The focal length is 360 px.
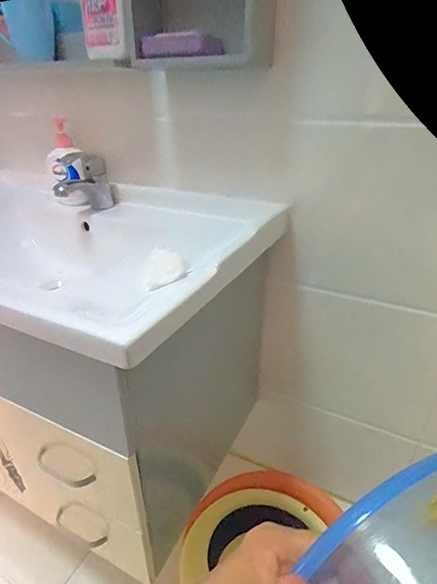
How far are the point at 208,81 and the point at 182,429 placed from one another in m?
0.740

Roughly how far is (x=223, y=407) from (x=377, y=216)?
0.546 m

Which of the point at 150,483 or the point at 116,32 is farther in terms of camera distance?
the point at 150,483

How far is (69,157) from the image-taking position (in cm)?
75.6

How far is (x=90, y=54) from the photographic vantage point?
670mm

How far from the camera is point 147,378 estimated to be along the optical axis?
760mm

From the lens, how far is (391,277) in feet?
2.595

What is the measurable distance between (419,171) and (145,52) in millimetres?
545

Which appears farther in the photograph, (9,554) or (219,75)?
(9,554)

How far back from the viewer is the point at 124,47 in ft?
2.181

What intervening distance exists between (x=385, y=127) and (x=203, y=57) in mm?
359

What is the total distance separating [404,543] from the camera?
182 millimetres

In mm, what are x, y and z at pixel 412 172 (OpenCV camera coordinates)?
(376, -231, 705)

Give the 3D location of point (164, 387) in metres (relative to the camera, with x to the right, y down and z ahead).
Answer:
(-0.118, 0.206, 0.785)

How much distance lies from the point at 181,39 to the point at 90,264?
0.504m

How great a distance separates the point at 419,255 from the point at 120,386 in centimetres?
67.7

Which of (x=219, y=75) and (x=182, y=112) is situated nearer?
(x=219, y=75)

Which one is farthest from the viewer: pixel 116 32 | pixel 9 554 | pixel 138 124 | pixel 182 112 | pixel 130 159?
pixel 130 159

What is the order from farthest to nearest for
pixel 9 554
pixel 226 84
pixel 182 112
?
pixel 9 554
pixel 182 112
pixel 226 84

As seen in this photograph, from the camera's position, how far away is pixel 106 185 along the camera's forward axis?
32.26 inches

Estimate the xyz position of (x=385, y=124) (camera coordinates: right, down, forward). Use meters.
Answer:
(0.311, -0.310, 0.675)

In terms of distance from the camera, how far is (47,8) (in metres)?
0.698

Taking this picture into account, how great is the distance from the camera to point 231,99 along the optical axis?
0.720 meters
